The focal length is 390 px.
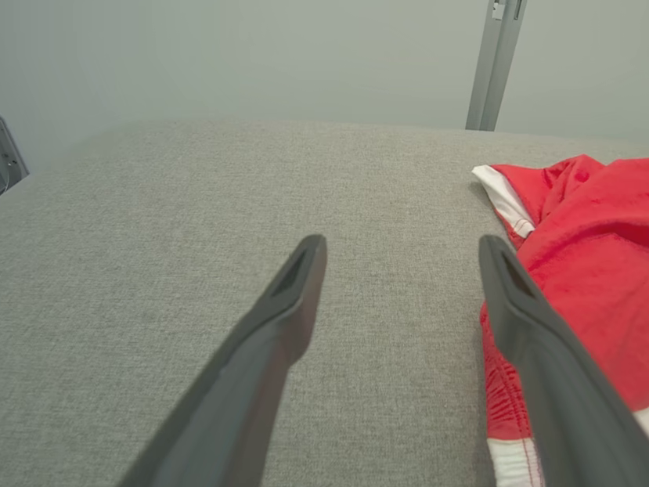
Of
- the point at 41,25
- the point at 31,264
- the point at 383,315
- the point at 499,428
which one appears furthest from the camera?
the point at 41,25

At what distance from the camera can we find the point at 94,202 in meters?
0.34

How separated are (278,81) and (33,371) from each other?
2.161 feet

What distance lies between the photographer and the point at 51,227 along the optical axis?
31.6 cm

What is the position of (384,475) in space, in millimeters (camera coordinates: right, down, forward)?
(27, 105, 170)

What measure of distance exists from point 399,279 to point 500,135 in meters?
0.31

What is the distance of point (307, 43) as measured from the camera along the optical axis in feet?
2.29

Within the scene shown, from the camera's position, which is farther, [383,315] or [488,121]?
[488,121]

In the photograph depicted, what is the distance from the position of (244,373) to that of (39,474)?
0.17 m

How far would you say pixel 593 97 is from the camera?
0.69 metres

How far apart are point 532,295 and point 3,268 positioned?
329 mm

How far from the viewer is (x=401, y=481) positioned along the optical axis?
16.8 centimetres

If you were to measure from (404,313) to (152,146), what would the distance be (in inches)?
13.12

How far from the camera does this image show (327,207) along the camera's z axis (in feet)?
1.02

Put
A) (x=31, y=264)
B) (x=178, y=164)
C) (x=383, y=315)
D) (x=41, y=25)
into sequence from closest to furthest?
(x=383, y=315), (x=31, y=264), (x=178, y=164), (x=41, y=25)

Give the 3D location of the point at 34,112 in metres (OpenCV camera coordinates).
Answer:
(-0.599, -0.274, 0.859)

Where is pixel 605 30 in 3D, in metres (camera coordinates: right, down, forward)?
(0.527, -0.404, 0.607)

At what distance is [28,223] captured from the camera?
326 mm

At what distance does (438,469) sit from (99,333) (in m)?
0.19

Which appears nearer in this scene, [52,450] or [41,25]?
[52,450]

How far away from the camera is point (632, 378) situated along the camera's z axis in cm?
15.8

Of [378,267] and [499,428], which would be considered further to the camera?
[378,267]

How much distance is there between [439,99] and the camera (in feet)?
2.39
